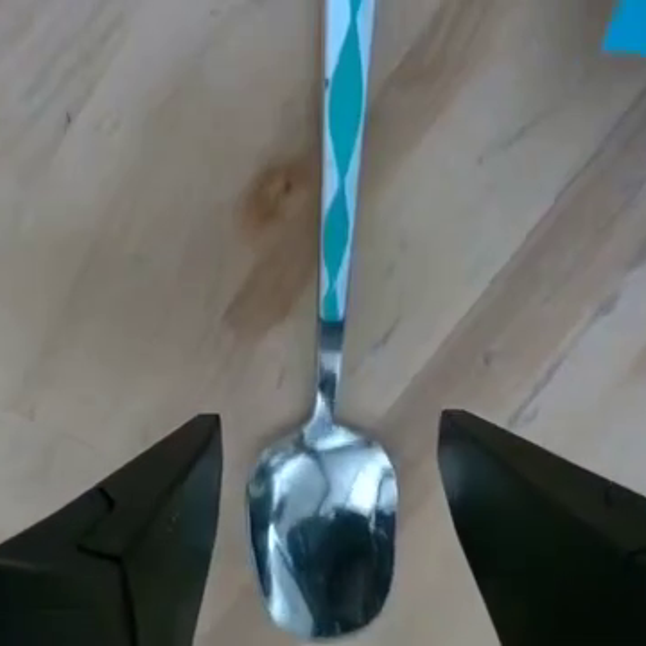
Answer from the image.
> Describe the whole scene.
A shiny spoon with a patterned teal-and-white handle rests on a light wooden surface with visible grain and a knot. Two black gripper fingers reach in from the lower left and lower right, on either side of the spoon's bowl. A bit of something bright blue shows in the top right corner.
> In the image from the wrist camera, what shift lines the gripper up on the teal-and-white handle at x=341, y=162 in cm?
0.3 cm right and 4.7 cm up
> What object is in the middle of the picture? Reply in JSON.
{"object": "spoon"}
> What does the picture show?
A metal spoon with a teal-and-white patterned handle lies on a wooden surface between two black gripper fingers.
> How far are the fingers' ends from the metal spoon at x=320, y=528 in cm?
3.1 cm
